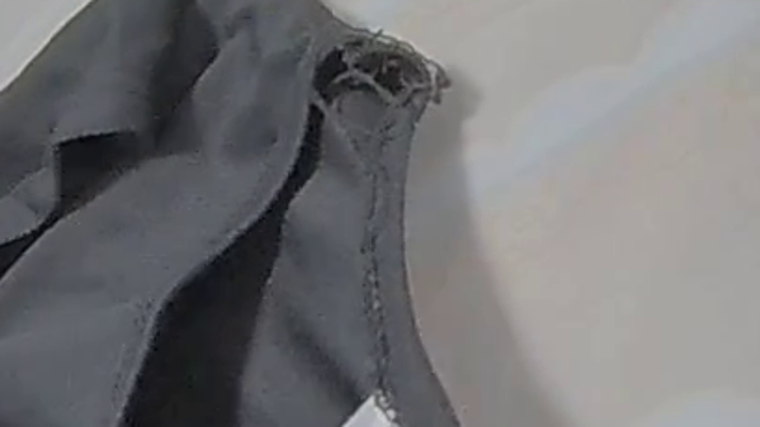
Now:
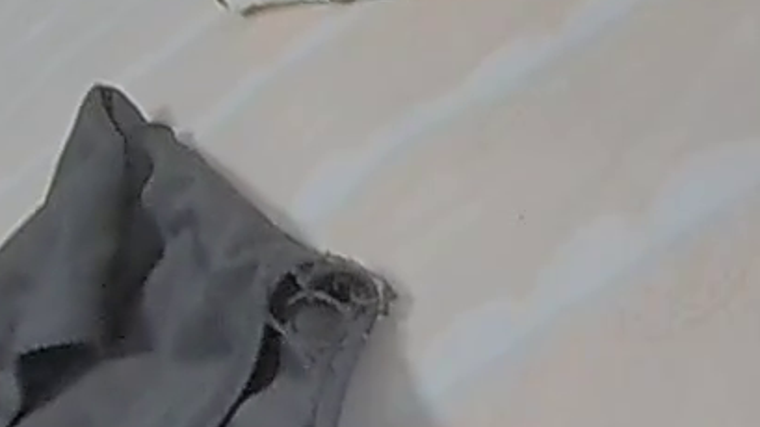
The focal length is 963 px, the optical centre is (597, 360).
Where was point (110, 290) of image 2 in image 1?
[158, 85]
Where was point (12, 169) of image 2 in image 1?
out of view
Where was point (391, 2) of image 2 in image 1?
out of view
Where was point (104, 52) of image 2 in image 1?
out of view
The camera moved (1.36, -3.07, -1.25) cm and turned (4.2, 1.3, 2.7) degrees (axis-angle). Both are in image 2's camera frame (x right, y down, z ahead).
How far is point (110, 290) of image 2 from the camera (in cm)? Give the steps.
In image 1: (158, 85)
Lens distortion: too large to triangulate
Depth ≈ 23.4 cm
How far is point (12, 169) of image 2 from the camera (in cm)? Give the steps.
In image 1: out of view, so can't triangulate
Depth ≈ 37.6 cm
